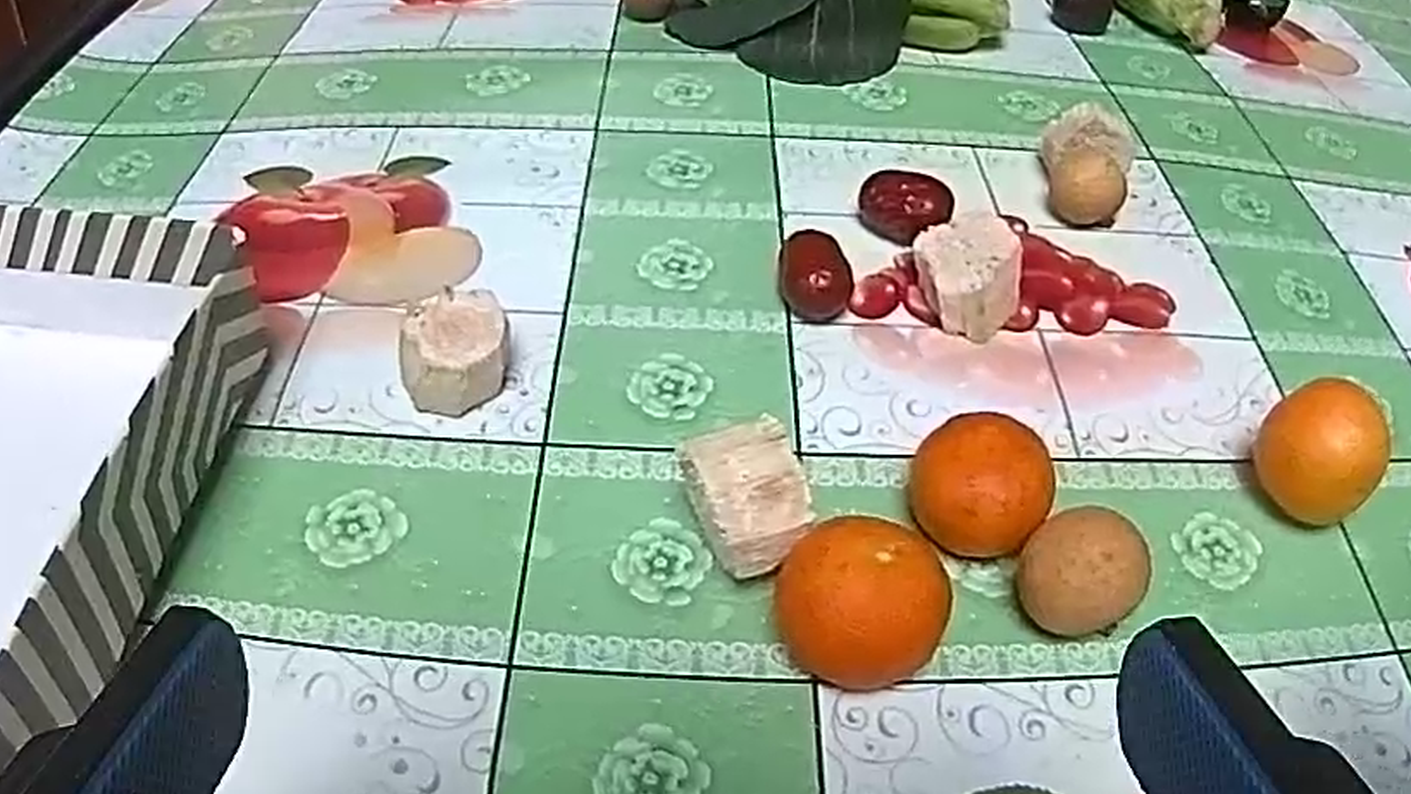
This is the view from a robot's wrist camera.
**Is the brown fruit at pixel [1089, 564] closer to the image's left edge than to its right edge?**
no

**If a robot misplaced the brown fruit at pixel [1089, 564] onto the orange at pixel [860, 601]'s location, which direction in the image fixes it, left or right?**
right

